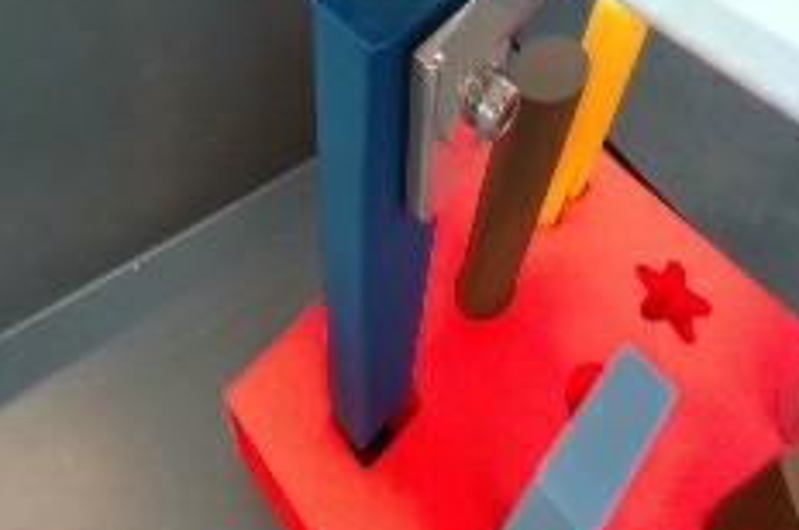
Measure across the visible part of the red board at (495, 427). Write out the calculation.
Real size ≈ 24.0 cm
Edges: (236, 430), (776, 424)
Apparent size = √((776 − 236)² + (430 − 424)²) = 540 px
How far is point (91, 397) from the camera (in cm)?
27.8
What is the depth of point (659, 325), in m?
0.260
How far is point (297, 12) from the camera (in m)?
0.319
